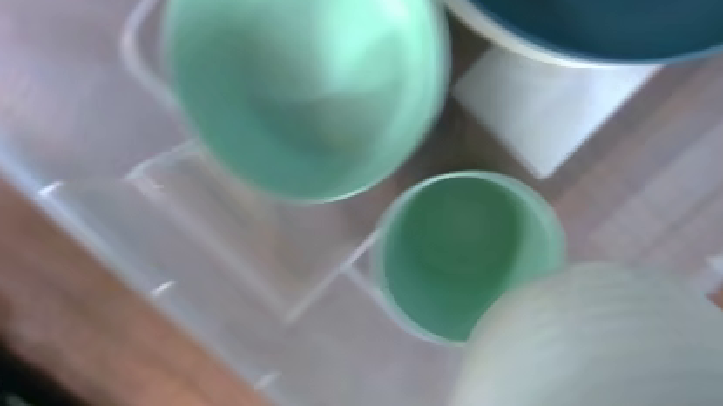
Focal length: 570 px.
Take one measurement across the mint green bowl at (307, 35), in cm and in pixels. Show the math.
Physical size ~ 12.0 cm
Edge pixels: (173, 79), (446, 79)
Apparent size = 446 - 173 = 273 px
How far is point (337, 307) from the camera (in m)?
0.347
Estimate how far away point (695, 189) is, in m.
0.319
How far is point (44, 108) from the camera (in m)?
0.319
